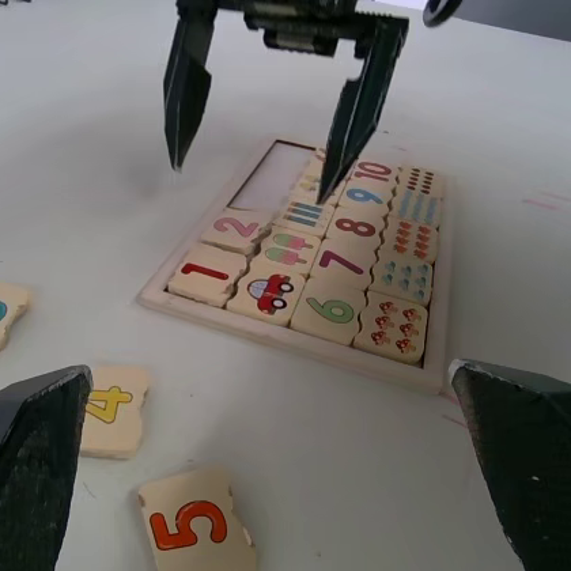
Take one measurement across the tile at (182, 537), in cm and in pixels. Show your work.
Real size ≈ 2.6 cm
Edge pixels: (152, 546), (239, 522)
Apparent size = √((239 − 152)² + (546 − 522)²) = 90 px
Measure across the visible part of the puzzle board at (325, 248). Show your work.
Real size ≈ 13.0 cm
Edge pixels: (205, 212), (448, 285)
Apparent size = √((448 − 205)² + (285 − 212)²) = 254 px
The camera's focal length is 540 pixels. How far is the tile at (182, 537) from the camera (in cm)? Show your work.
Depth = focal length × real size ÷ apparent size = 540 × 2.6 ÷ 90 = 15.6 cm
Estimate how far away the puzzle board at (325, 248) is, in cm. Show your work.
Depth = focal length × real size ÷ apparent size = 540 × 13.0 ÷ 254 = 27.6 cm
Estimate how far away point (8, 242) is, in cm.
25.7
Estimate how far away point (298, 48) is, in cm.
25.5
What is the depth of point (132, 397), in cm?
18.8
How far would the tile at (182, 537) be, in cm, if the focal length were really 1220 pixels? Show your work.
Depth = focal length × real size ÷ apparent size = 1220 × 2.6 ÷ 90 = 35.2 cm
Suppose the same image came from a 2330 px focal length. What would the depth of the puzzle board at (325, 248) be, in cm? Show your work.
Depth = focal length × real size ÷ apparent size = 2330 × 13.0 ÷ 254 = 119.3 cm
